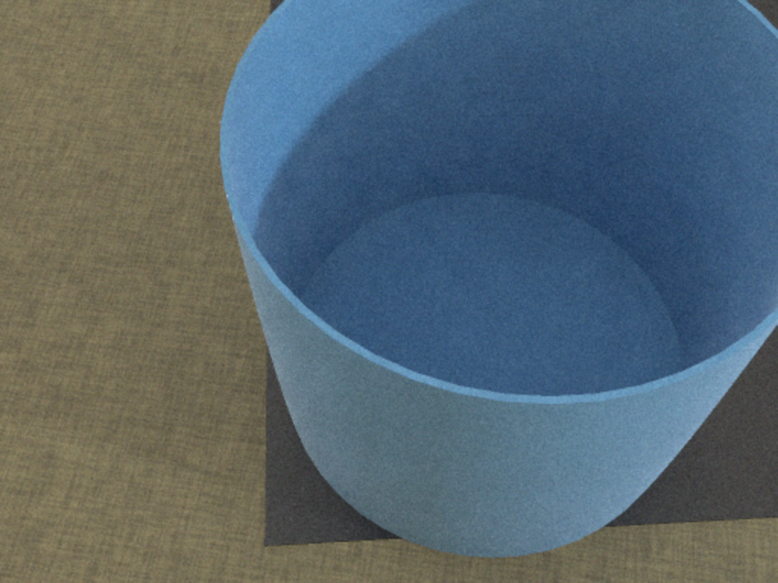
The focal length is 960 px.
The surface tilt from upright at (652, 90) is 1°.
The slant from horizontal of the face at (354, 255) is 0°.
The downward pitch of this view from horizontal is 60°.
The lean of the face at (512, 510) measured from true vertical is 1°.
